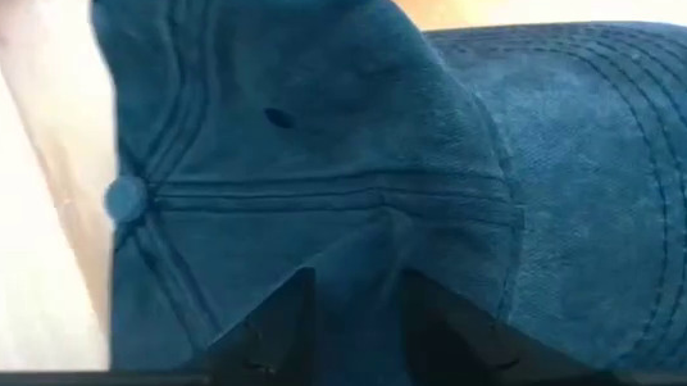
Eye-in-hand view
Gripper pointing at the hat located at (499, 159) with under 1.9 cm of offset from its axis? Answer yes or no. no
How far forward of the tool tip is the hat located at (499, 159), along the tool axis? 1.4 cm
